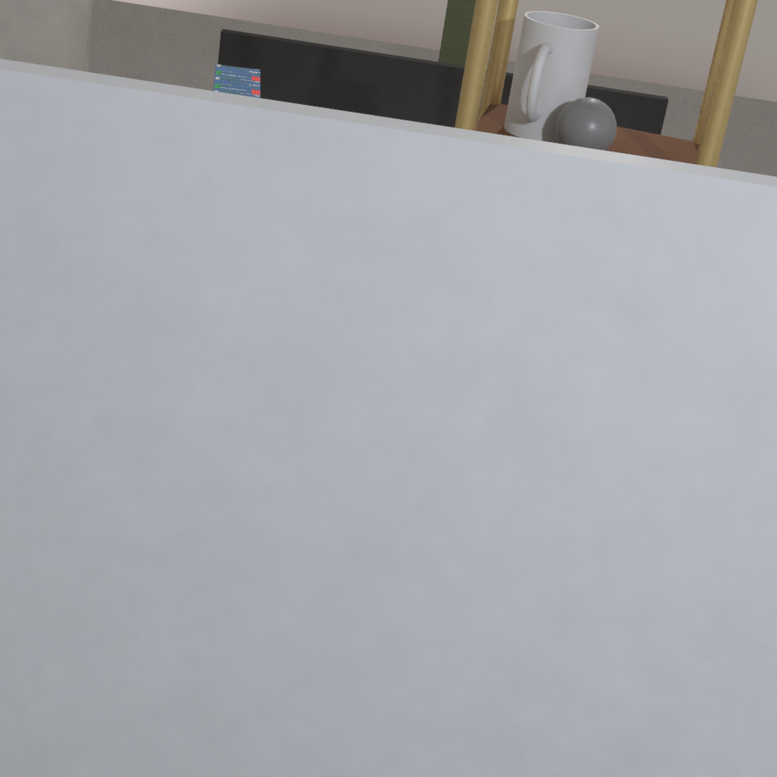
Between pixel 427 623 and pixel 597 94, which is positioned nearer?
pixel 427 623

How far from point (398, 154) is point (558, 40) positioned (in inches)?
26.47

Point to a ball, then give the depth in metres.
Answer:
(587,124), 1.380 metres

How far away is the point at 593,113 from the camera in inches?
54.38

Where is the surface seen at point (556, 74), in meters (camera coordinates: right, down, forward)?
(0.161, -0.299, 1.417)

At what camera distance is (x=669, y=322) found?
81.6 cm

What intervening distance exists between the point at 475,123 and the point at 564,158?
612 millimetres

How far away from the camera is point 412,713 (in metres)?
0.937

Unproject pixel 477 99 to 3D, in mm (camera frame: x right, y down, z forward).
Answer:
(82, -266, 1367)

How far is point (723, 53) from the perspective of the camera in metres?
1.306

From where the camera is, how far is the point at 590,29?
4.636 feet

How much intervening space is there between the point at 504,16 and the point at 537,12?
6.7 cm

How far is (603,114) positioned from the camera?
4.541ft

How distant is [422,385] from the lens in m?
0.839

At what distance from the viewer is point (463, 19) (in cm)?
431.1

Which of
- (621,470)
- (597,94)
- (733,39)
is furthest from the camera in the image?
(597,94)

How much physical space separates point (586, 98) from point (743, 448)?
2.067 feet

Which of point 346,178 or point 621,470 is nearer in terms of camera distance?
point 346,178
